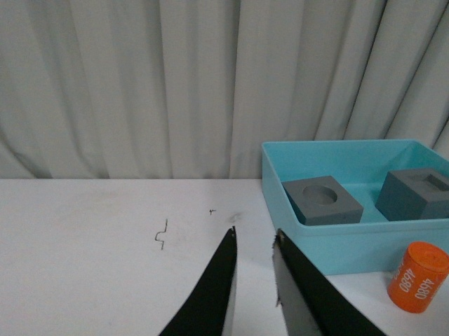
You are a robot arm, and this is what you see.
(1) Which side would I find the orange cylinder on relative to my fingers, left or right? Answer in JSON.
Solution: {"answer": "right"}
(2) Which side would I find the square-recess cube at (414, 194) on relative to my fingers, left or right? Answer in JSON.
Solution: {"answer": "right"}
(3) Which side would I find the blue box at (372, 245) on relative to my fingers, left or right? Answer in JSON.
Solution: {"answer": "right"}
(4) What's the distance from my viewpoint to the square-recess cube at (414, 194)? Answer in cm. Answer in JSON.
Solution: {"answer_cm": 42.9}
